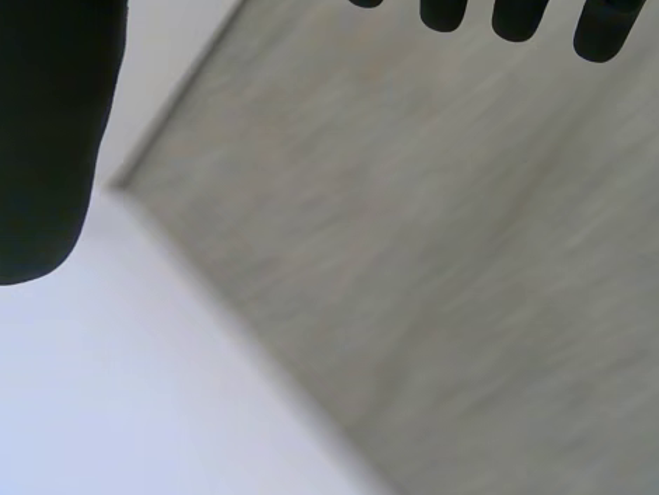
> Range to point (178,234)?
roughly 89.5 centimetres
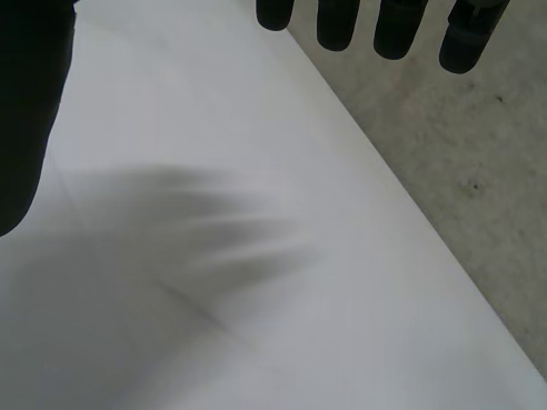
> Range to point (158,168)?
roughly 23.4 centimetres
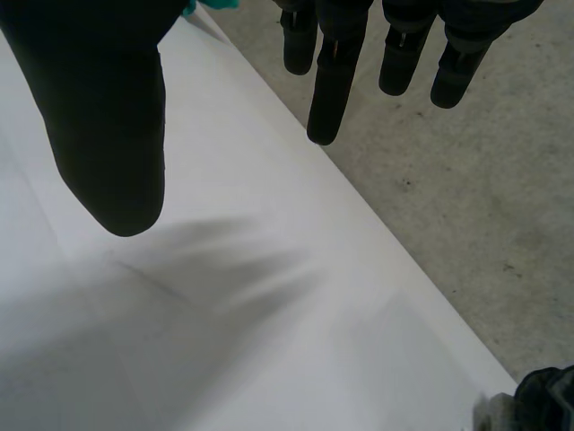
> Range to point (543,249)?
roughly 51.9 centimetres
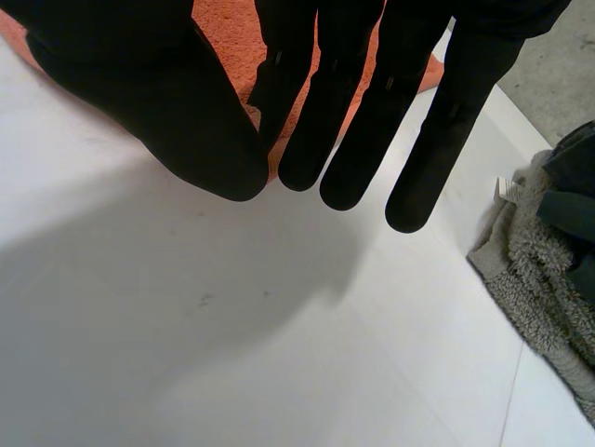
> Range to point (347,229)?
roughly 18.3 centimetres
